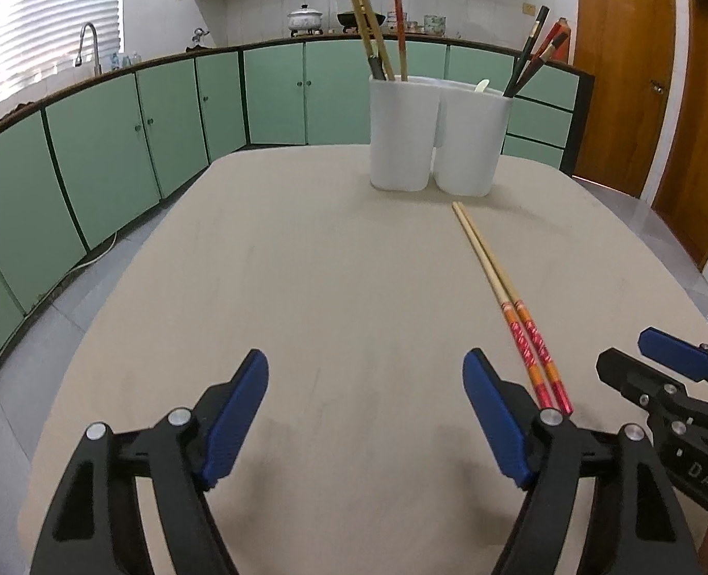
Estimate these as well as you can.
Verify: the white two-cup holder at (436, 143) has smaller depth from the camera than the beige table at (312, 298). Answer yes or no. no
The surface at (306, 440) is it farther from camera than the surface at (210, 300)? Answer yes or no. no
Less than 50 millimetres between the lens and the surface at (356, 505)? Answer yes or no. no
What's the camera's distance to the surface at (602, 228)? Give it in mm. 292 millimetres
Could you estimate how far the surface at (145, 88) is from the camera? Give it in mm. 1023 millimetres
